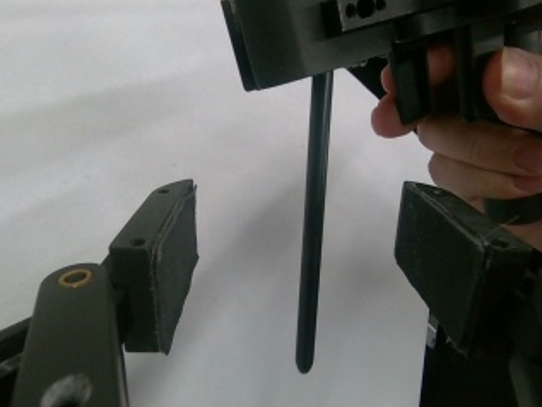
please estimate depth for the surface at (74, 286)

~6.6 centimetres

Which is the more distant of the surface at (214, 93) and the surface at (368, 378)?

The surface at (214, 93)

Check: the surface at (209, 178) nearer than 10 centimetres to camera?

No

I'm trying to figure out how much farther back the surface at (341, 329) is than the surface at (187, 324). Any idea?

~5.0 centimetres

